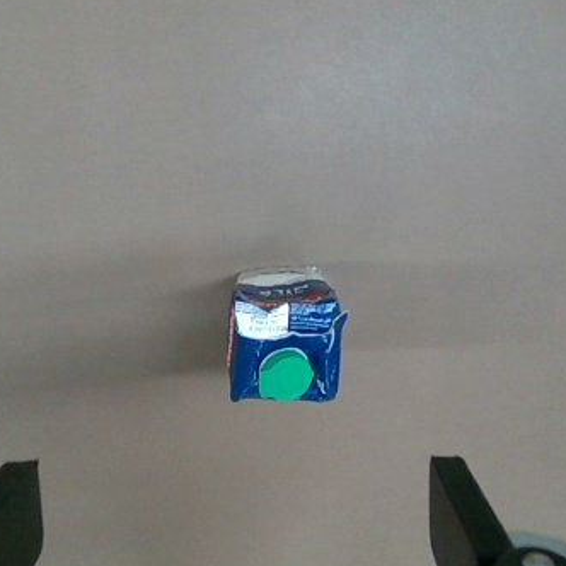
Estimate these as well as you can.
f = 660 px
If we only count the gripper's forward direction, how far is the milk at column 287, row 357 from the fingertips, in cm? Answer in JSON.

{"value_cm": 23.7}

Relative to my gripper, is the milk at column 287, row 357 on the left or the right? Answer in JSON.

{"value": "right"}

